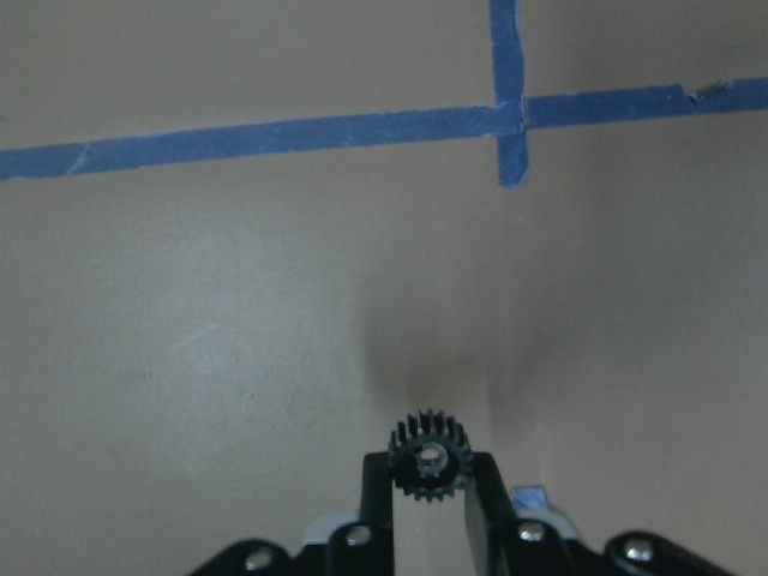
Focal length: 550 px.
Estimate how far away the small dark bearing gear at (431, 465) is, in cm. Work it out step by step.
Actual span: about 2.2 cm
Edge pixels: (426, 412), (434, 497)
Apparent span = sqrt((434 - 426)^2 + (497 - 412)^2) = 85 px
Depth = focal length * actual span / apparent span = 550 * 2.2 / 85 = 14.2 cm
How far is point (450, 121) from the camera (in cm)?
17.7
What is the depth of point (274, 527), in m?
0.192
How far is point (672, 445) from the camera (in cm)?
18.9
